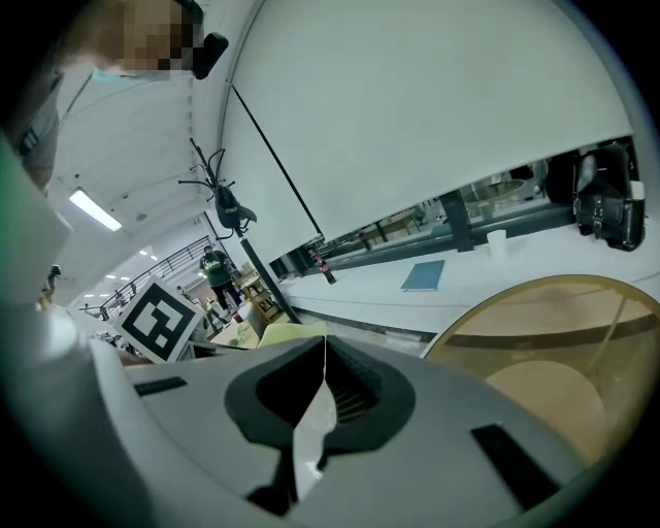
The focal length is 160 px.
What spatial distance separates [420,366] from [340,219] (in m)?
0.942

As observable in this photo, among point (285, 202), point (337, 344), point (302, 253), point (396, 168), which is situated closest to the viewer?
point (337, 344)

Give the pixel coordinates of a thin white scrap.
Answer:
(308,433)

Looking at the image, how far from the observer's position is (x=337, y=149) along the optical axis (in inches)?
27.50

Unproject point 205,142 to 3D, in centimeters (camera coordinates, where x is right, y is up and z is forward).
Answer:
(-168.0, 165.2, 150.8)

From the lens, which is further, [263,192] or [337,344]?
[263,192]

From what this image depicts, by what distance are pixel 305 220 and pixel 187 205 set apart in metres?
3.553

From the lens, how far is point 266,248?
7.219 feet

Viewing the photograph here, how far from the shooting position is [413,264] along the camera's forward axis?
76.3 centimetres

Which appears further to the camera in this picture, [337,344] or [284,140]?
[284,140]

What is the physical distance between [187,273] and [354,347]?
5881 millimetres

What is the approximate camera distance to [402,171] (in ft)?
1.842

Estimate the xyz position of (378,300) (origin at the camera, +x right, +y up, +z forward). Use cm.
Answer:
(27.3, -20.4, 79.0)

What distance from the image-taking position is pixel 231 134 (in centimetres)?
130.4

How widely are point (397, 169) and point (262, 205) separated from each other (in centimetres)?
146.4

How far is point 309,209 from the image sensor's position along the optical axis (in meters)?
1.104

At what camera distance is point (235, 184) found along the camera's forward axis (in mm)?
1851

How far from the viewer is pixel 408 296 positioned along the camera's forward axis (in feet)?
2.063
